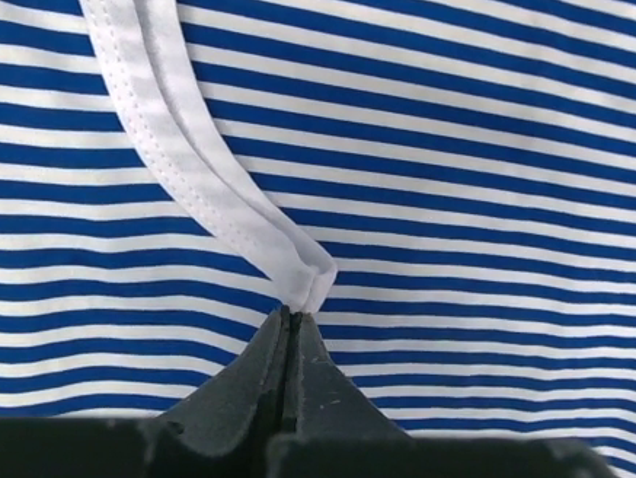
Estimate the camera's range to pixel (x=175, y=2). 6.0 inches
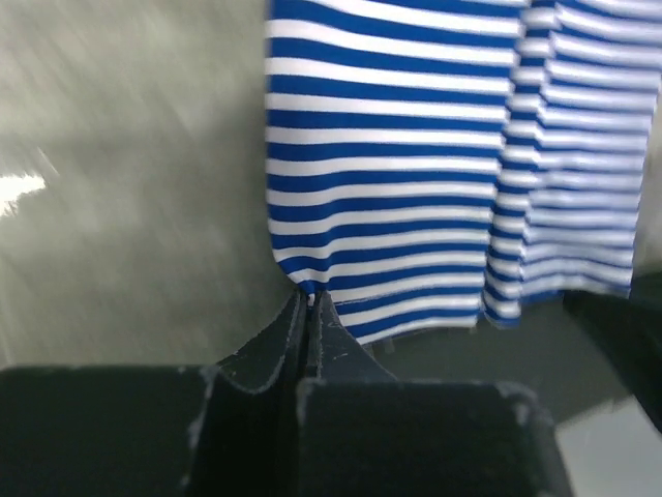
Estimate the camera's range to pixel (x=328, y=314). 4.6 inches
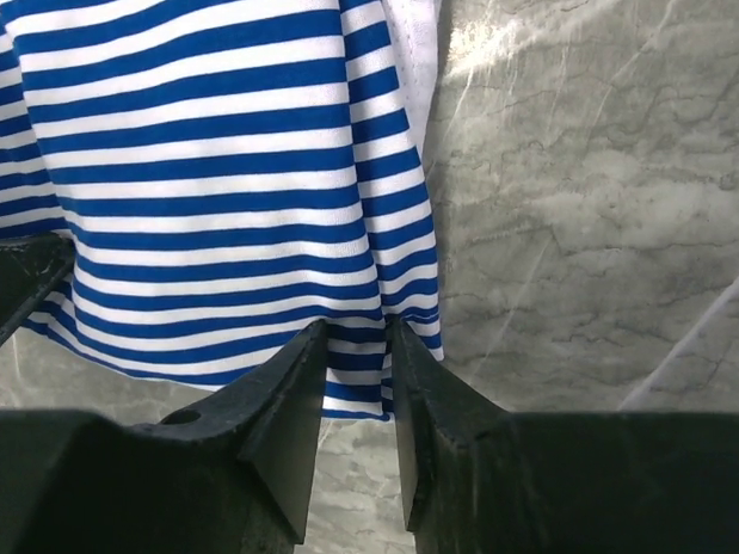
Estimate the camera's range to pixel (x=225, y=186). 5.3 inches
